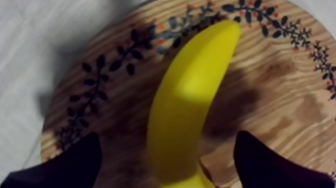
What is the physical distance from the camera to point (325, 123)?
0.534 ft

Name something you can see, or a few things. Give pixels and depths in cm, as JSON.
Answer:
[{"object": "banana", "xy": [195, 86], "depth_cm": 10.8}]

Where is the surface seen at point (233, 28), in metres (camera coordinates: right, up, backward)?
(0.036, 0.036, -0.112)

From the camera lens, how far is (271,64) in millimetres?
143

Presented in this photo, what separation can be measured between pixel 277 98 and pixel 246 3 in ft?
0.251

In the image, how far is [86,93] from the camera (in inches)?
5.30

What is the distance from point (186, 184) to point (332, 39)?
15.9 centimetres

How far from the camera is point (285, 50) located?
0.139 m

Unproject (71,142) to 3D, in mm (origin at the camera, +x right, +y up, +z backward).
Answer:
(-70, -35, -145)

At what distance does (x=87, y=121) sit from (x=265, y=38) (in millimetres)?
135

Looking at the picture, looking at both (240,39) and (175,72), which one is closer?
(175,72)

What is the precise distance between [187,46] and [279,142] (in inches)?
4.75

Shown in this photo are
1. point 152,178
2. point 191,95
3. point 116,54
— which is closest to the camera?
point 191,95

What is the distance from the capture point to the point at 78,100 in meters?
0.135

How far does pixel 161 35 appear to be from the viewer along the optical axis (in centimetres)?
12.9

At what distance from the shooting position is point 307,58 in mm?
142

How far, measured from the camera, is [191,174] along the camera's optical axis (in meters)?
0.127

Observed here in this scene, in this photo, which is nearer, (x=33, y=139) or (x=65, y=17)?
(x=65, y=17)
